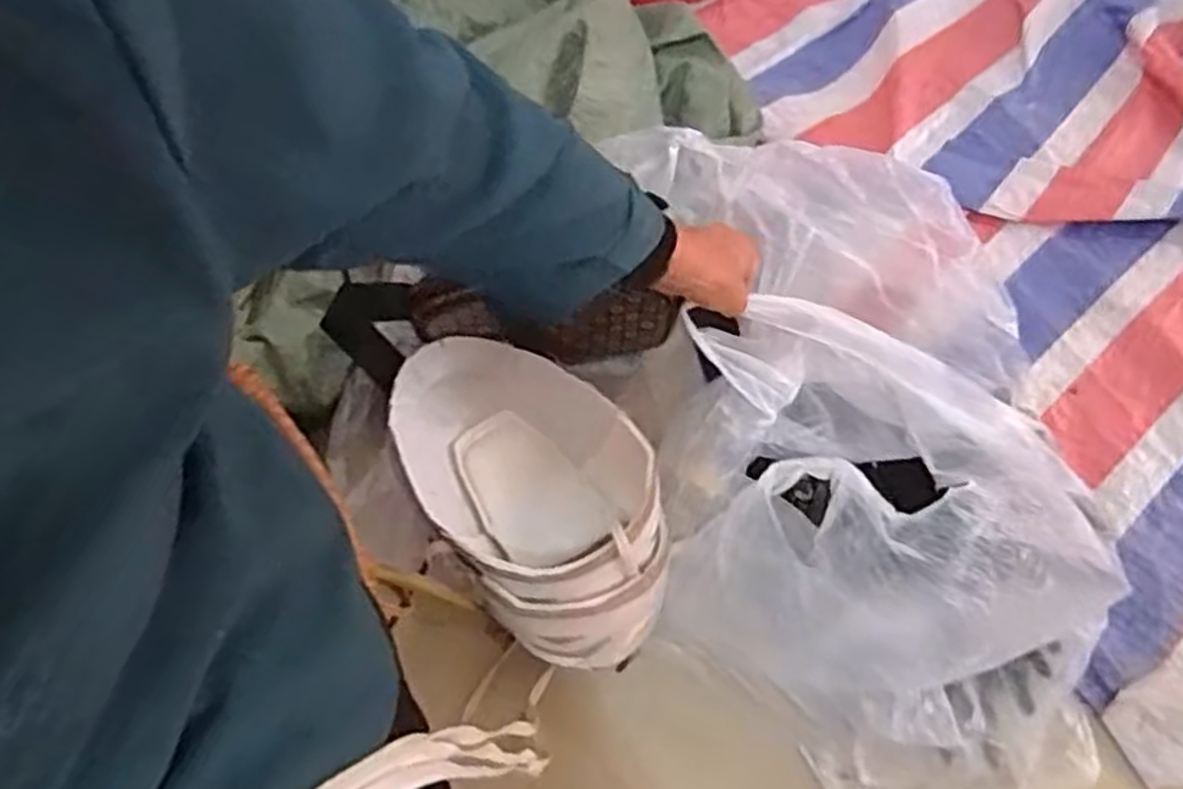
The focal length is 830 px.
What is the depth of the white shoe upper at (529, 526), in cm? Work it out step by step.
Endpoints: (418, 349), (631, 659)
True span ≈ 29.6 cm
Span in pixels = √((631 − 418)² + (659 − 349)²) = 376 px
Depth = focal length × true span ÷ span in pixels = 830 × 29.6 ÷ 376 = 65.3 cm
